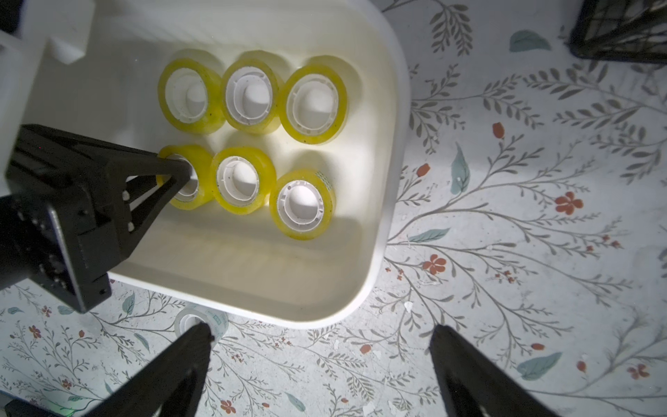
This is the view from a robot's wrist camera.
Q1. Quick one: is the yellow-tinted tape roll seen at (188, 80) under 2cm wide? (Y/N)
A1. N

Q2. What does the yellow roll seen at (302, 202) measure across, in centimeters?
A2. About 4.9cm across.

Q3. From where this photo was taken, how far away is the yellow-tinted tape roll seen at (188, 80), in centimeters?
A3. About 18.2cm.

